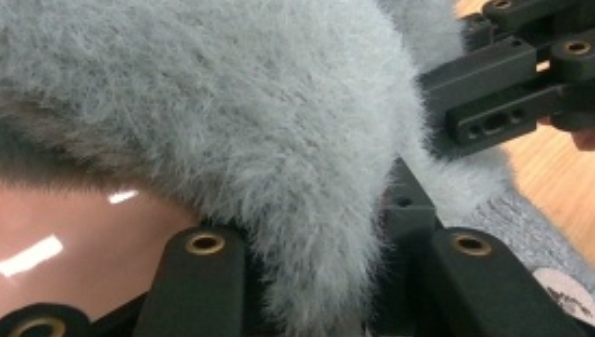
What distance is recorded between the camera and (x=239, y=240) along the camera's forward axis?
0.074m

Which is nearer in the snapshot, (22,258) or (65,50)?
(65,50)

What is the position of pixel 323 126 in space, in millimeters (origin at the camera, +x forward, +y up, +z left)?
(78, 7, -4)

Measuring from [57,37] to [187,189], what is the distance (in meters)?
0.037

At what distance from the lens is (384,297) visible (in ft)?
0.267

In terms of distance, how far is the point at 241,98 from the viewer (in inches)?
2.98

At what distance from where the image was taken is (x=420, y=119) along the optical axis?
9.7 cm

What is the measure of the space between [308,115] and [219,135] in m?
0.015

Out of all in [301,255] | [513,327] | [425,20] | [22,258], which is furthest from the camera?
[22,258]

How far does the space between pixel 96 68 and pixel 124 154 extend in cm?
1.9

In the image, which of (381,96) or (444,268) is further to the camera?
(381,96)

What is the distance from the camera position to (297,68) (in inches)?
3.11

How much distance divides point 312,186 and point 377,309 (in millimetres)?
25

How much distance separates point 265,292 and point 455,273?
0.030 meters

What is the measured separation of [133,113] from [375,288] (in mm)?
50

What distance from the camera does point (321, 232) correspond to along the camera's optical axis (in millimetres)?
76

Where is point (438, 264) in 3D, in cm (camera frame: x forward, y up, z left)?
(6.9, -1.4, -2.0)

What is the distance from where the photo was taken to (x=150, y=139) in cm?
7.5

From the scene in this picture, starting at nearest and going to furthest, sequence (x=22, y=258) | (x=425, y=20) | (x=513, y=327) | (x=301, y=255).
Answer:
(x=513, y=327)
(x=301, y=255)
(x=425, y=20)
(x=22, y=258)

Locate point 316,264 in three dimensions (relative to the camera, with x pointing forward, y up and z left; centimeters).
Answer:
(7.6, -1.5, -0.3)

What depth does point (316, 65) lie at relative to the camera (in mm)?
81

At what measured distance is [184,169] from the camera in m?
0.076

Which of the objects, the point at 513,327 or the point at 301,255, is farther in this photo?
the point at 301,255
